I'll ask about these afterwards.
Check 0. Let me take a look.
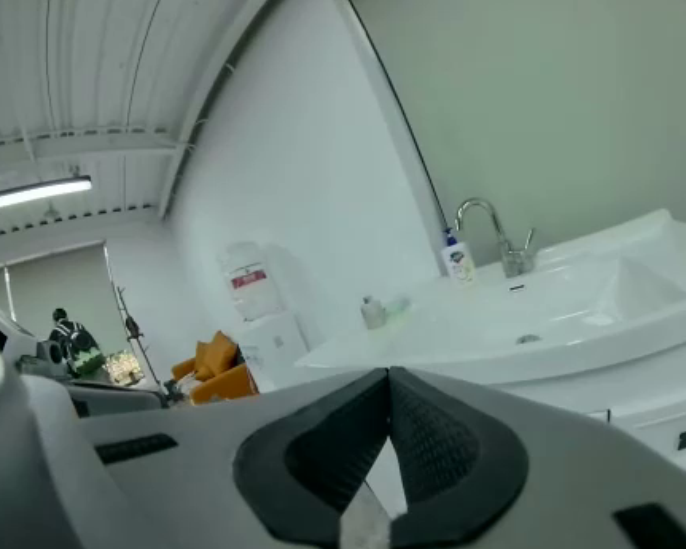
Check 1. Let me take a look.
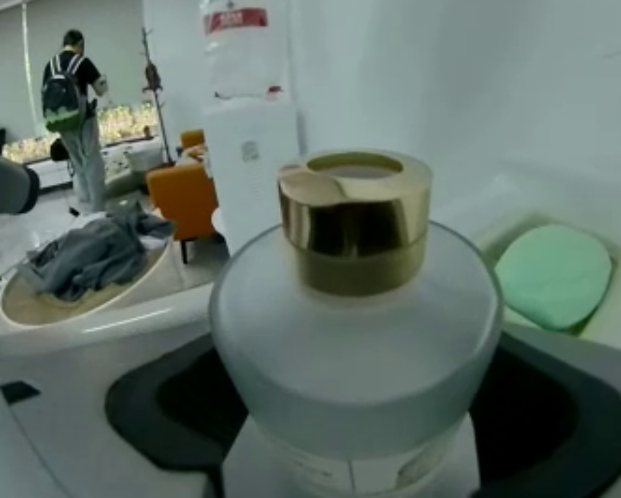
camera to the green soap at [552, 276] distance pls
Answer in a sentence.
The green soap at [552, 276] appears at a camera distance of 12 cm.
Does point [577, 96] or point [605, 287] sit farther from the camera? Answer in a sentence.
Checking point [577, 96] against point [605, 287], the farther from the camera turns out to be point [577, 96].
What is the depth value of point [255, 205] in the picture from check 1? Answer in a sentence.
The distance from the camera to point [255, 205] in the picture from check 1 is 94 cm.
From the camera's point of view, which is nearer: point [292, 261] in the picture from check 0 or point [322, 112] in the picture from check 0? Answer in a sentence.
Weighing point [292, 261] in the picture from check 0 against point [322, 112] in the picture from check 0 for camera distance, the nearer is point [322, 112] in the picture from check 0.
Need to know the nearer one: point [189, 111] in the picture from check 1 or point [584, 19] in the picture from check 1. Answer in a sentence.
Out of point [189, 111] in the picture from check 1 and point [584, 19] in the picture from check 1, closest to the camera is point [584, 19] in the picture from check 1.
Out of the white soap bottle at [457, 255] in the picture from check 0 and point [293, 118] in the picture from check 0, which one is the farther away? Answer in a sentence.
Of the white soap bottle at [457, 255] in the picture from check 0 and point [293, 118] in the picture from check 0, the more remote from the camera is point [293, 118] in the picture from check 0.
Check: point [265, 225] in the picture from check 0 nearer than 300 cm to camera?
Yes
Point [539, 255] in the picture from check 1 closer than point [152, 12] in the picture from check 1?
Yes
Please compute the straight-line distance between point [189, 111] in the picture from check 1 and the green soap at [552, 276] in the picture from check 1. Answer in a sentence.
The distance of point [189, 111] in the picture from check 1 from the green soap at [552, 276] in the picture from check 1 is about 383 cm.
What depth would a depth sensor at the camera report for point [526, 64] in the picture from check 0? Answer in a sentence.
The camera sees point [526, 64] in the picture from check 0 at a depth of 52 cm.
